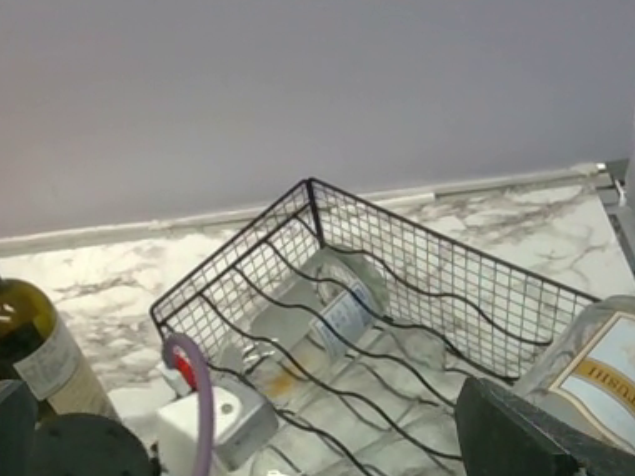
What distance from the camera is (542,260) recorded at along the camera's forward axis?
29.78 inches

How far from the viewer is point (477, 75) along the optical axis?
789 millimetres

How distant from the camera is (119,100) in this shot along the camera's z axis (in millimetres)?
798

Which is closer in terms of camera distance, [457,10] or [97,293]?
[457,10]

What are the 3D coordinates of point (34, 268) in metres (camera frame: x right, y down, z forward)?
(-0.350, 0.038, 0.871)

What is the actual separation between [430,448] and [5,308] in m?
0.360

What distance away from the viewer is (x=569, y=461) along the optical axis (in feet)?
0.317

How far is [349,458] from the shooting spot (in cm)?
60.9

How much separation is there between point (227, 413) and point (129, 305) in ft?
1.457

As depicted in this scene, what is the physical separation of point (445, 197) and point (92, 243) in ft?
1.419

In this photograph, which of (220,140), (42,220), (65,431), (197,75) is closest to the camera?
(65,431)

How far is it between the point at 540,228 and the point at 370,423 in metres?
0.303

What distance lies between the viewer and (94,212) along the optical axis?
35.41 inches

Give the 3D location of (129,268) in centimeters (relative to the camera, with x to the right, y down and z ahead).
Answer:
(-22.4, 3.7, 84.4)

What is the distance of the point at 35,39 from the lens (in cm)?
74.7

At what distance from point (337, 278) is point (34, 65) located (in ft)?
1.325

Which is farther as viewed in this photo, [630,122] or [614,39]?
[630,122]

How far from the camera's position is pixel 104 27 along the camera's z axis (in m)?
0.741

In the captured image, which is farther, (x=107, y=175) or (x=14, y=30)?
(x=107, y=175)

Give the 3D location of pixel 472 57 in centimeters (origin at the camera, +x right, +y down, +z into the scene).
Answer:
(15.8, -18.4, 77.5)

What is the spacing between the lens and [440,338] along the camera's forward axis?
69.0 cm

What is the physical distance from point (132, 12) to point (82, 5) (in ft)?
0.162

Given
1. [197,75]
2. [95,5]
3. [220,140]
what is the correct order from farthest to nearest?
[220,140], [197,75], [95,5]
